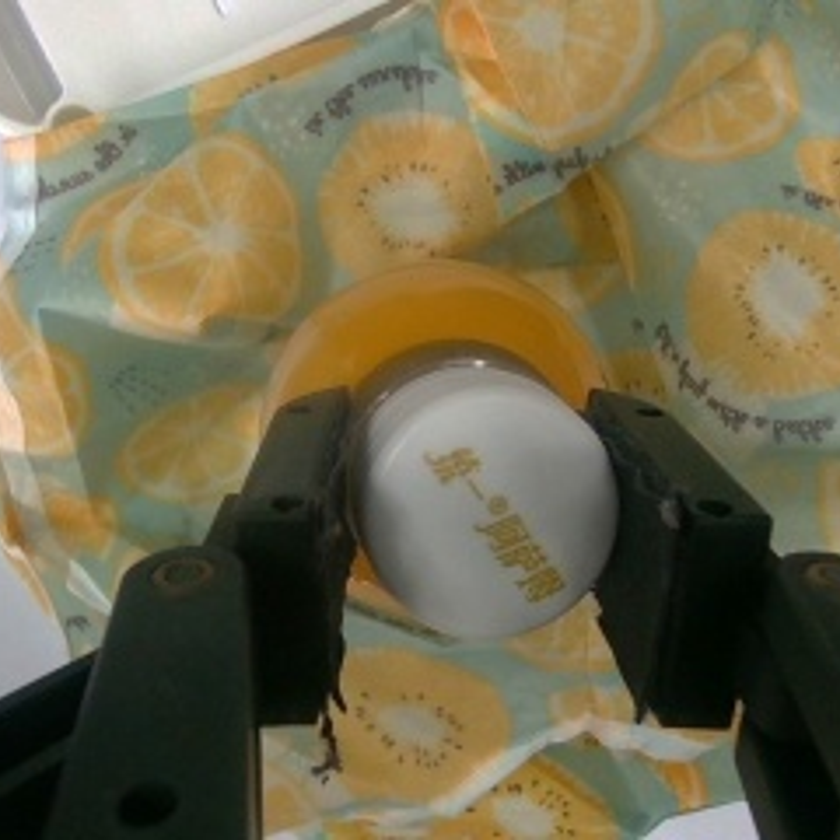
- Grasp planning: width of the smooth white cap? A rough figure will do.
- About 31 mm.
- camera to the smooth white cap distance pls
A rough figure will do.
- About 88 mm.
